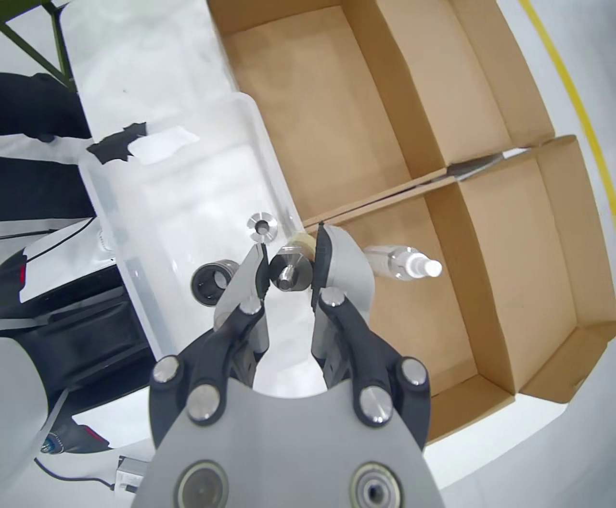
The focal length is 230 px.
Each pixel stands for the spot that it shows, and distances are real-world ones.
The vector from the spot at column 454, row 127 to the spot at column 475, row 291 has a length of 233 millimeters.
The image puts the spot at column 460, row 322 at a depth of 354 millimeters.
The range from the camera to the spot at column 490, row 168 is 299 millimeters.
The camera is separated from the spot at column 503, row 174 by 311 millimeters.
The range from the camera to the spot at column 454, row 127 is 303 millimeters.
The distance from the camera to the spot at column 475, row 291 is 316 millimeters.
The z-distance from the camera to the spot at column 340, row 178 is 339 millimeters.
